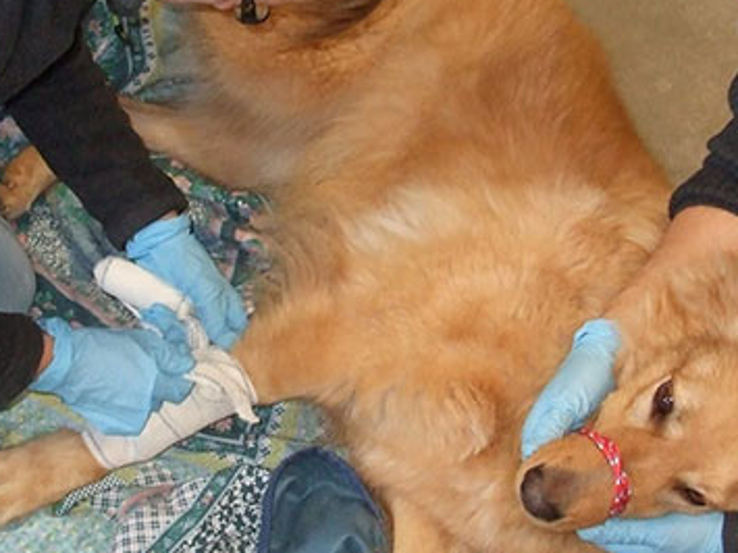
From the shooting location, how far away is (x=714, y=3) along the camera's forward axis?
331 cm

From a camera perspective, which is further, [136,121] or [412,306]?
[136,121]

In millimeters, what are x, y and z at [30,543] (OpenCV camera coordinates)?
(-602, 474, 2308)

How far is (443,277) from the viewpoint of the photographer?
7.40ft

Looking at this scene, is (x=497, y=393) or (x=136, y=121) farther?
(x=136, y=121)

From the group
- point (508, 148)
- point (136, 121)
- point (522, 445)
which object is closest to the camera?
point (522, 445)

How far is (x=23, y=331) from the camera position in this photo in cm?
188

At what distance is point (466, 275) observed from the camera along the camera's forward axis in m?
2.24

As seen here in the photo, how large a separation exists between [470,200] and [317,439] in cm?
54

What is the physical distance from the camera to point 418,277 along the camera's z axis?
2281 millimetres

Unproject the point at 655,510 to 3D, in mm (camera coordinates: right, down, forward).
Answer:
(426, 347, 1952)

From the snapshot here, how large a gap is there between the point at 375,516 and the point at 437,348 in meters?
0.39

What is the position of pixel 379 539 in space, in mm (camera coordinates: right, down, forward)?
(18, 481, 2395)

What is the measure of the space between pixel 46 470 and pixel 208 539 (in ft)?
1.03

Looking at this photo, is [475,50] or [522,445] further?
[475,50]

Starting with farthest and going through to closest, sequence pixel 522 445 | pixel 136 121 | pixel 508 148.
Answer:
pixel 136 121 → pixel 508 148 → pixel 522 445

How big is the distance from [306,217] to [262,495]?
576 millimetres

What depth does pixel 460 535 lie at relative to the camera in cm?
225

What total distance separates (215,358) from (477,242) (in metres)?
0.50

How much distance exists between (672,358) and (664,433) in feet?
0.38

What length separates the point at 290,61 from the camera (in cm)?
276

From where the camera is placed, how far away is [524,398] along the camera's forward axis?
213cm

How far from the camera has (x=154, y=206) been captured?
87.4 inches
